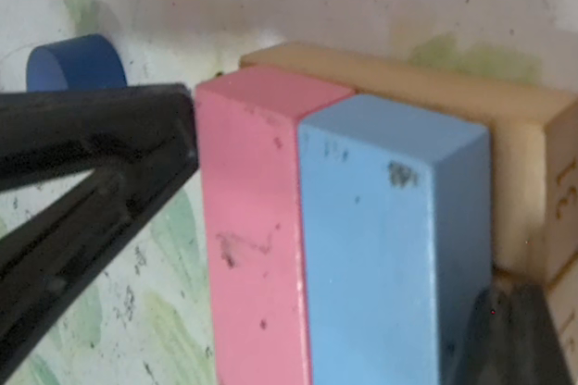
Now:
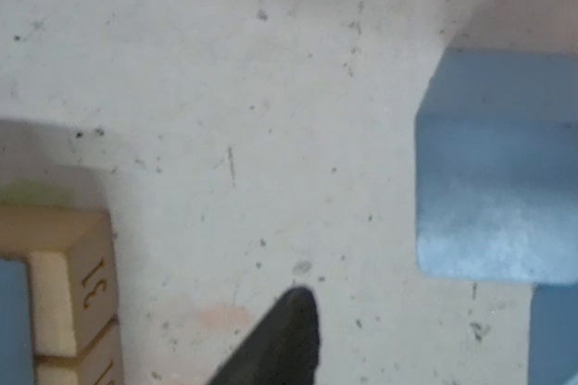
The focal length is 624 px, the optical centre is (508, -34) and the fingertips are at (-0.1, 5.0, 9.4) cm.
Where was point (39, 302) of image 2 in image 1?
[503, 189]
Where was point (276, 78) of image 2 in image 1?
out of view
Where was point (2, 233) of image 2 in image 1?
[466, 97]
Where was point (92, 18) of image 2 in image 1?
out of view
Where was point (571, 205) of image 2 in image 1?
out of view
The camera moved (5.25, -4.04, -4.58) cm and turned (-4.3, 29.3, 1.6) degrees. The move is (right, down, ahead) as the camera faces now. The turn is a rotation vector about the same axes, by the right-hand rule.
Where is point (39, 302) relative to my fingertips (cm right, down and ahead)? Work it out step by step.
In image 1: (503, 189)
Lens distortion: small, but non-square pixels can throw off triangulation
Depth ≈ 13.4 cm
Right of the camera ≈ -10.1 cm
Down from the camera ≈ 6.7 cm
From the fingertips = (right, down, depth) − fingertips = (-10.1, 6.7, 13.4) − (-0.1, 5.0, 9.4) = (-10.0, 1.7, 4.0) cm
Between the fingers? no
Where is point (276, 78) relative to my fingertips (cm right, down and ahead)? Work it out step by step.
In image 1: out of view, so can't triangulate
Depth ≈ 13.7 cm
Right of the camera ≈ -5.1 cm
Down from the camera ≈ 2.3 cm
From the fingertips = (right, down, depth) − fingertips = (-5.1, 2.3, 13.7) − (-0.1, 5.0, 9.4) = (-5.0, -2.7, 4.3) cm
Between the fingers? no
